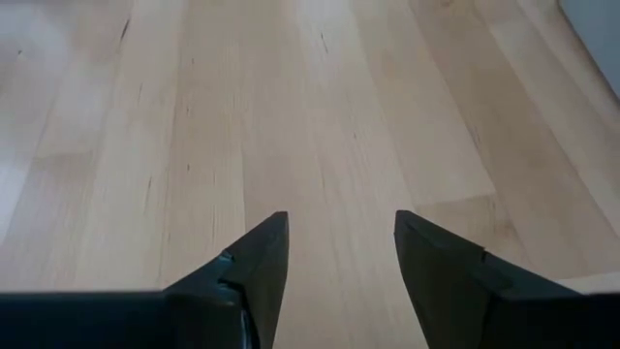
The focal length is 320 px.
farther from camera (point (96, 85) vs point (239, 276)) = point (96, 85)
less depth (point (229, 132) vs point (452, 182)) = point (452, 182)
point (380, 26) distance from lens (m) = 0.246
sensor-to-point (481, 228) distance (m) = 0.165
real distance point (380, 26) to point (452, 182) (m) = 0.140
Euclidean distance point (481, 228) to point (96, 85) (m) = 0.281
dist point (229, 132) to point (77, 197) (m) = 0.100
